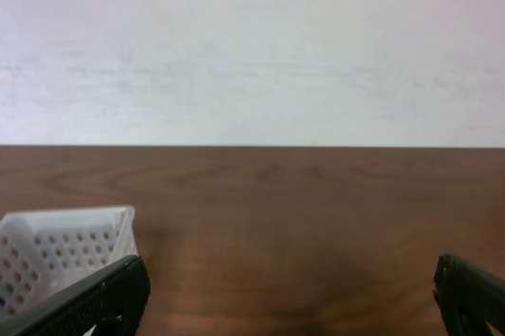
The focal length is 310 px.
Prompt: Current distance from fingertips to the white basket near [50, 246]? Measure in centimetres.
Response: 33.9

